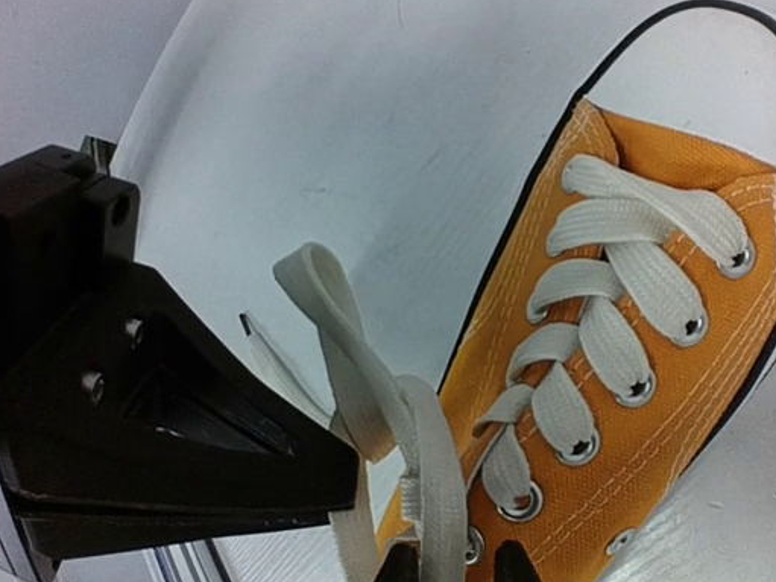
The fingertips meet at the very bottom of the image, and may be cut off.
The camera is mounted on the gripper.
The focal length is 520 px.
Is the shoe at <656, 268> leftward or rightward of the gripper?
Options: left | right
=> right
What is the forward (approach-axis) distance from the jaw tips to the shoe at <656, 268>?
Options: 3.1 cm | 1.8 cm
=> 3.1 cm
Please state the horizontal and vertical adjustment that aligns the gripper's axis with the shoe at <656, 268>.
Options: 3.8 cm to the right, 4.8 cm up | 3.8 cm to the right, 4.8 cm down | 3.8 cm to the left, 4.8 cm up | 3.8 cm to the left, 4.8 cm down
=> 3.8 cm to the right, 4.8 cm up
